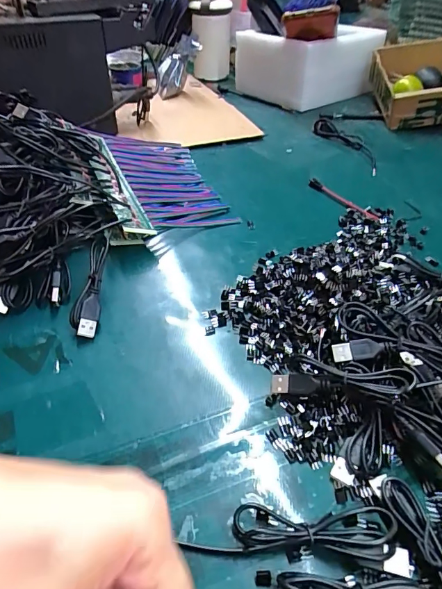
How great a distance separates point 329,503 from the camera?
228mm

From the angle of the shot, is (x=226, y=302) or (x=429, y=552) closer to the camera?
(x=429, y=552)

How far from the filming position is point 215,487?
23.3 centimetres

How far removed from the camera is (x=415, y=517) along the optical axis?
21.4cm

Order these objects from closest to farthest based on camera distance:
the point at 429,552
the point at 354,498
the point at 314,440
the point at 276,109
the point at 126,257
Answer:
the point at 429,552 → the point at 354,498 → the point at 314,440 → the point at 126,257 → the point at 276,109

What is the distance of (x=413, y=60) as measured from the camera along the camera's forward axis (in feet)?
2.13

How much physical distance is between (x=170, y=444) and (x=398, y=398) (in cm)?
14.0

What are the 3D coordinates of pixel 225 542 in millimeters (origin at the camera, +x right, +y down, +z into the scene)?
(2, 129, 214)

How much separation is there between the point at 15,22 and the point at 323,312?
0.44m

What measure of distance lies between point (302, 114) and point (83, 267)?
0.44 metres

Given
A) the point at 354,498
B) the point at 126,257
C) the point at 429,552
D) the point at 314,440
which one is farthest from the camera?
the point at 126,257

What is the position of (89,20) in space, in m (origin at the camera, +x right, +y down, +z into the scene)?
(-0.149, -0.309, 0.464)

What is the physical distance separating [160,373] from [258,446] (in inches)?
3.31

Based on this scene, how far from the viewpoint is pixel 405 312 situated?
0.29 m

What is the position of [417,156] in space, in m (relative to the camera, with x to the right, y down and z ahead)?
(0.264, -0.185, 0.553)

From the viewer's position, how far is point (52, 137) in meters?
0.36

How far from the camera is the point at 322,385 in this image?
261mm

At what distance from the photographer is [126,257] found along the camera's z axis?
1.250ft

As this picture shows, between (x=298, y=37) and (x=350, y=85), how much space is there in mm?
120

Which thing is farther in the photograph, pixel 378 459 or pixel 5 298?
pixel 5 298

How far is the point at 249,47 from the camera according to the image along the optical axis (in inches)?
25.98

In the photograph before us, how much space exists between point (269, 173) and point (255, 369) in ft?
0.97

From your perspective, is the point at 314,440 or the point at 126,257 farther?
the point at 126,257
